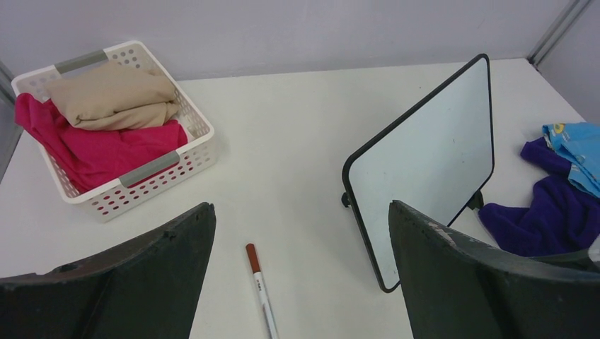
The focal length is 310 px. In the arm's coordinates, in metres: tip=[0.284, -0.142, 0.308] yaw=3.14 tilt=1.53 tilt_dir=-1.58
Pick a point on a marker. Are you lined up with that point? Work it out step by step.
Marker: at (263, 298)
Spot straight below the gripper: (287, 325)
Offset right in the picture ≈ -0.031 m
Offset up in the picture ≈ 0.031 m
Picture right, in the arm's axes = (cos(yaw), sin(yaw)) = (cos(3.14), sin(3.14)) = (-1.000, 0.002)
Picture up, in the arm's axes = (-sin(yaw), cos(yaw)) = (-0.002, -1.000)
Move = offset right × picture right + offset up × picture up = -0.031 × (-1.000, 0.002) + 0.031 × (-0.002, -1.000) = (0.031, -0.031) m
New position = tip + move = (0.284, -0.142) + (0.031, -0.031) = (0.315, -0.173) m
Length of the move = √(0.031² + (-0.031)²) = 0.044 m
Lined up (within 0.02 m)? 0.044 ≥ 0.02, so no
